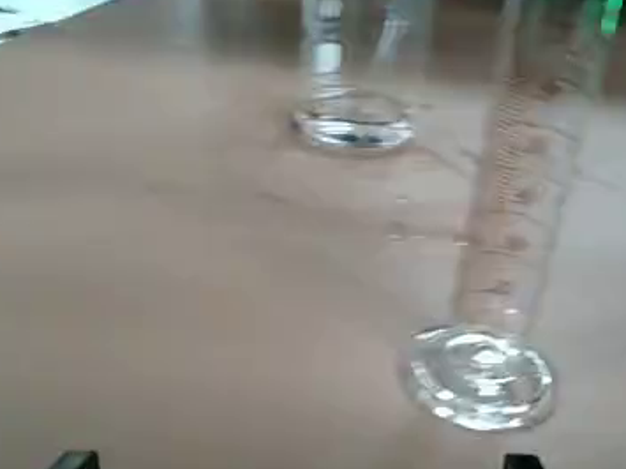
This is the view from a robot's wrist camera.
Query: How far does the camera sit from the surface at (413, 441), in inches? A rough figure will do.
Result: Close to 9in.
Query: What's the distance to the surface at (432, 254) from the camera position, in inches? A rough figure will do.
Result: Looks like 14in.
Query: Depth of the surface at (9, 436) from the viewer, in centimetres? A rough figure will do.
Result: The surface at (9, 436) sits about 22cm away.
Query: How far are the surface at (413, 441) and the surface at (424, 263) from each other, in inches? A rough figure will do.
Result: About 5in apart.
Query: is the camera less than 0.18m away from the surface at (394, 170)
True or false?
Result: False
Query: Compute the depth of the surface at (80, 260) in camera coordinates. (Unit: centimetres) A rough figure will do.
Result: 32cm or so.
